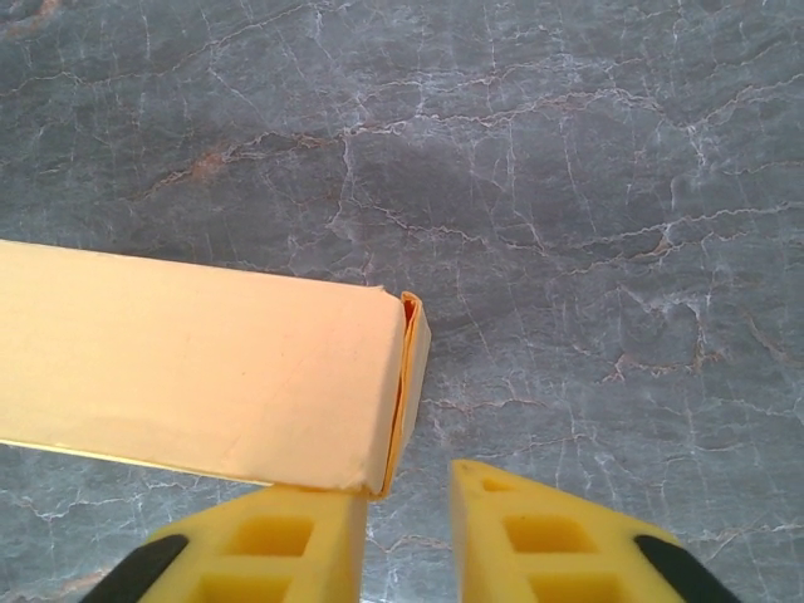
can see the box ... yep
